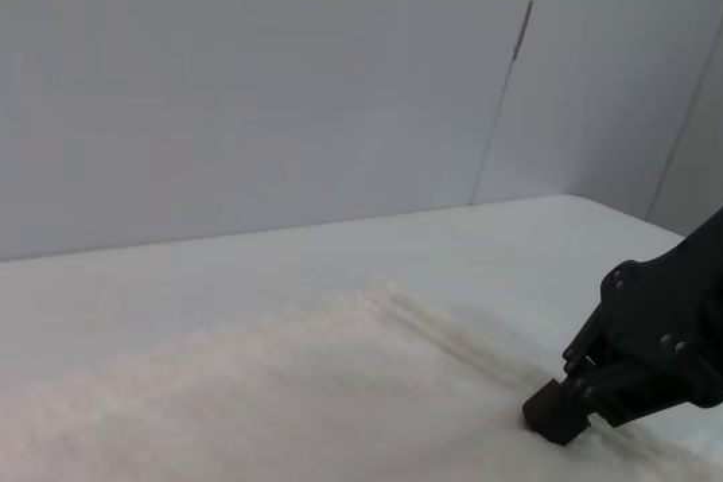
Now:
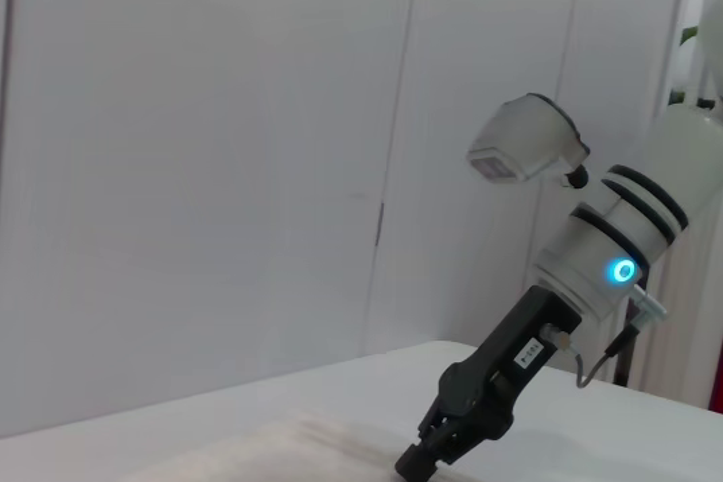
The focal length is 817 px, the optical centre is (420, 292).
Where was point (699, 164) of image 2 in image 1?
out of view
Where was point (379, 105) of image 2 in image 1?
out of view
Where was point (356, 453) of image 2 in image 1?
[462, 355]
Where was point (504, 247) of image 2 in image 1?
[665, 84]
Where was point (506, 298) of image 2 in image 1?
[654, 151]
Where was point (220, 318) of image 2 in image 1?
[295, 139]
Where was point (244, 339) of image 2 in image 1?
[326, 172]
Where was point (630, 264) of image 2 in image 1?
out of view
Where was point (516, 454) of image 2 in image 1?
hidden
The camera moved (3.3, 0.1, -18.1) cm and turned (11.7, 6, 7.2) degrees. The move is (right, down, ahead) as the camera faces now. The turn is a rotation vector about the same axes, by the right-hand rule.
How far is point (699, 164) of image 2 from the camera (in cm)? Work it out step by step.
Match in image 1: out of view, so can't triangulate
Depth ~ 47.9 cm
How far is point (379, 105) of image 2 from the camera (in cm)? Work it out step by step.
Match in image 1: out of view, so can't triangulate
Depth ~ 76.2 cm
